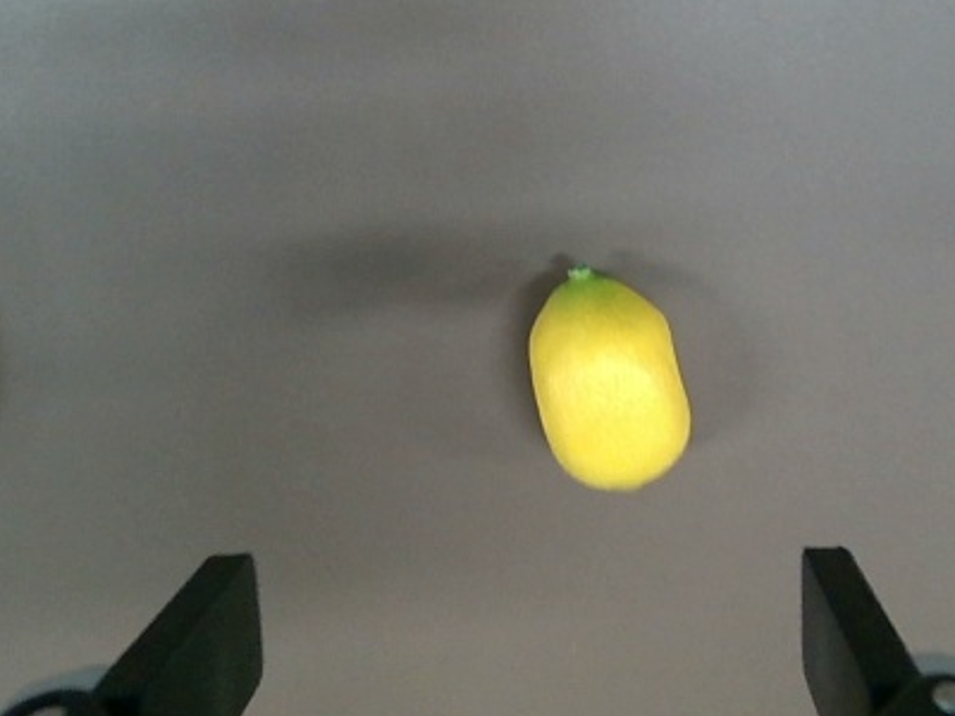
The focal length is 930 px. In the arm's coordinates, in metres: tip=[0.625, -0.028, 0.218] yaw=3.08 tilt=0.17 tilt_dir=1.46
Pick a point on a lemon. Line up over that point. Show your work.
Lemon: at (612, 387)
Spot straight below the gripper: (565, 218)
Error right in the picture ≈ 0.017 m
Error up in the picture ≈ -0.052 m
Picture right, in the arm's axes = (cos(yaw), sin(yaw)) = (cos(3.08), sin(3.08)) = (-0.998, 0.062)
Picture up, in the arm's axes = (-sin(yaw), cos(yaw)) = (-0.062, -0.998)
Move = error right * picture right + error up * picture up = 0.017 * (-0.998, 0.062) + (-0.052) * (-0.062, -0.998) = (-0.014, 0.053) m
New position = tip + move = (0.625, -0.028) + (-0.014, 0.053) = (0.611, 0.025) m
Distance to move = sqrt((-0.014)^2 + 0.053^2) = 0.055 m
Already lined up (within 0.02 m)? 0.055 >= 0.02, so no
